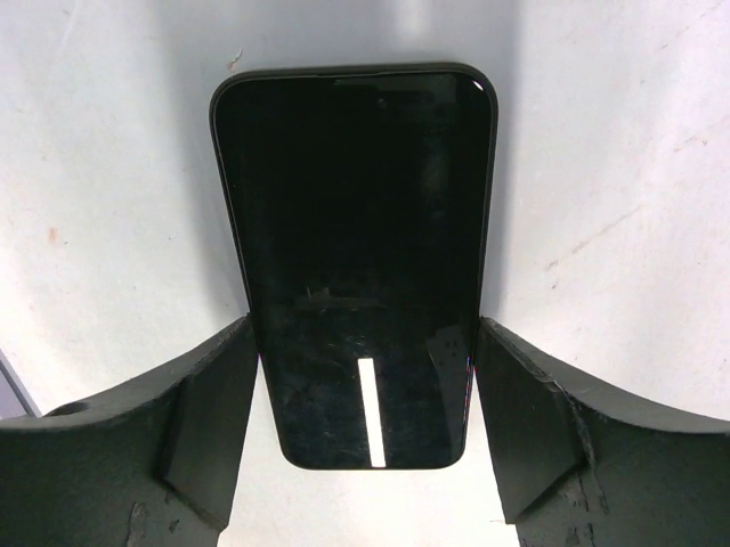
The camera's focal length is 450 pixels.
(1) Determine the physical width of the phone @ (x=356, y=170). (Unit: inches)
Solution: 2.8 in
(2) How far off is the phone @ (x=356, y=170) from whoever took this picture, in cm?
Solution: 11.9 cm
